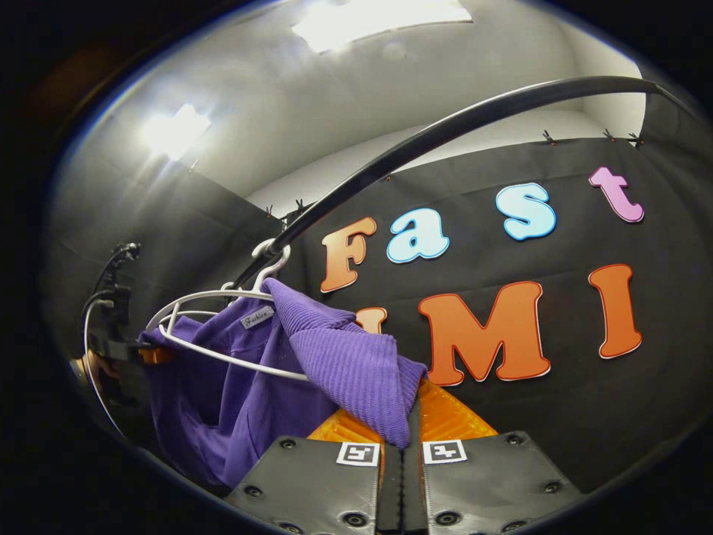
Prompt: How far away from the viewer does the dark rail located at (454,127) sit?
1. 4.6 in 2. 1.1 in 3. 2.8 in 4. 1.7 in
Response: 1

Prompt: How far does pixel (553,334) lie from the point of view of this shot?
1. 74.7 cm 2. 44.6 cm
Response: 2

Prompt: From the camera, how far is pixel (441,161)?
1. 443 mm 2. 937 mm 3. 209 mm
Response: 2

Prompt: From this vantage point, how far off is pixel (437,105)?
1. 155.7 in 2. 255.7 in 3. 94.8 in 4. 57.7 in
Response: 4

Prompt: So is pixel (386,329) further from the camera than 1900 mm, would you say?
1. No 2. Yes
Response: 1

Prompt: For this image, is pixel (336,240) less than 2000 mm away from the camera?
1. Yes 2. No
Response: 1

